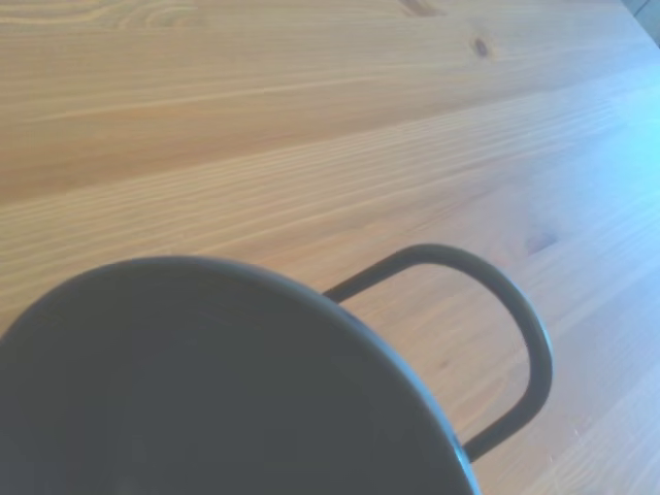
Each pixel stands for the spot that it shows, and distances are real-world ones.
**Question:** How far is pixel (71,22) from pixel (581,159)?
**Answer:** About 0.339 metres, straight-line.

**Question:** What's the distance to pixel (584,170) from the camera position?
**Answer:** It's 0.447 metres away.

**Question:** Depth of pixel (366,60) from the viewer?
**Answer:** 0.389 metres.

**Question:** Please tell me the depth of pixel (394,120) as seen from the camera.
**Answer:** The depth is 0.372 metres.

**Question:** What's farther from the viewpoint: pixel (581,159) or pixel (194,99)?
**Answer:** Looks like pixel (581,159).

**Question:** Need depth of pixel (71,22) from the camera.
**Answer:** It's about 0.292 metres away.

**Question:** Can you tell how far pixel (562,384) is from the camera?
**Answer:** Roughly 0.329 metres.

